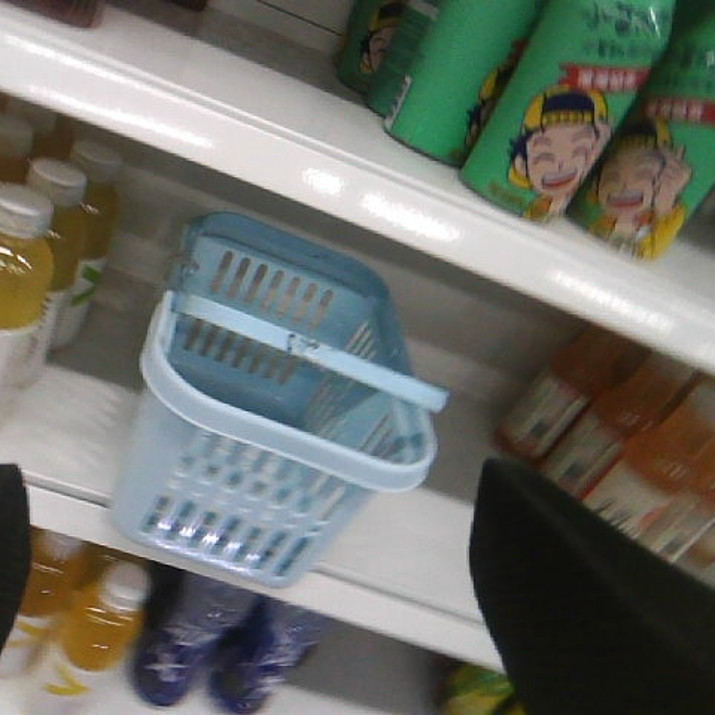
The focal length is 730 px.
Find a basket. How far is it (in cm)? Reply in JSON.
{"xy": [283, 408], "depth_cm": 70.8}
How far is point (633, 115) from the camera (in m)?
0.459
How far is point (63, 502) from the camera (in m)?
0.527
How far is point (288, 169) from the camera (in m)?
0.400
